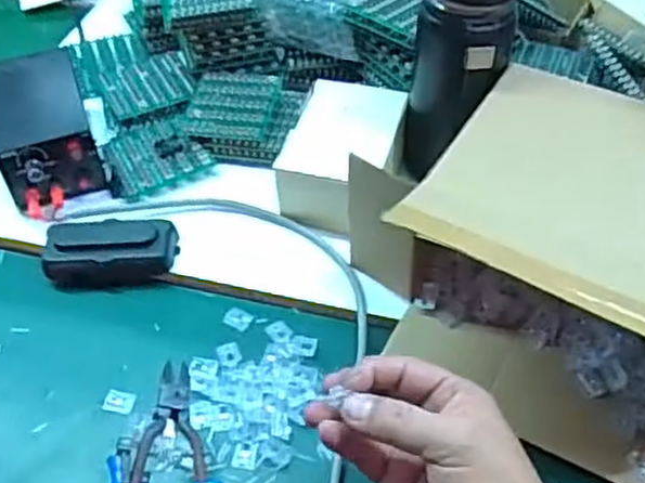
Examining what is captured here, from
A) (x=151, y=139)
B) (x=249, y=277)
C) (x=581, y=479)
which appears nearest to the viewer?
(x=581, y=479)

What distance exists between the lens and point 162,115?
0.72 metres

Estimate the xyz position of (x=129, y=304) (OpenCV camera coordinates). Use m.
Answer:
(-0.157, 0.052, 0.602)

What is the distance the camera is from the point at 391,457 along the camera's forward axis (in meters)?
0.43

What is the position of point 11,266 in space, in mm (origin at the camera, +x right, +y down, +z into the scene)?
(-266, 22, 633)

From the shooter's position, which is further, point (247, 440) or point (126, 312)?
point (126, 312)

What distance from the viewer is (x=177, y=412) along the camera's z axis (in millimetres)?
471

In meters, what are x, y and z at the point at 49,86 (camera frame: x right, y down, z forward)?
(-0.243, -0.139, 0.657)

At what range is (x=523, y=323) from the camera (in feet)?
1.81

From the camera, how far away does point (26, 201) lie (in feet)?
2.12

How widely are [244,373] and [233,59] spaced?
1.171ft

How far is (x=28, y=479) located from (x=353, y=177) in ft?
1.01

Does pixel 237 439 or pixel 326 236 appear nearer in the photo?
pixel 237 439

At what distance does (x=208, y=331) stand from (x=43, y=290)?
0.15 metres

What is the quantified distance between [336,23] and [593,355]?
388 mm

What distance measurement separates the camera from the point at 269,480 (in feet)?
1.65

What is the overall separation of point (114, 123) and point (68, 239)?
0.16 metres

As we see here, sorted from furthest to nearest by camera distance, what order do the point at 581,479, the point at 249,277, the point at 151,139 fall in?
the point at 151,139 → the point at 249,277 → the point at 581,479

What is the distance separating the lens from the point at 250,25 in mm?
744

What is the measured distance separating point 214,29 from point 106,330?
325 millimetres

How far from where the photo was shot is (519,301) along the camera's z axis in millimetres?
556

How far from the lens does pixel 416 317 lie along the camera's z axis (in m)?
0.57
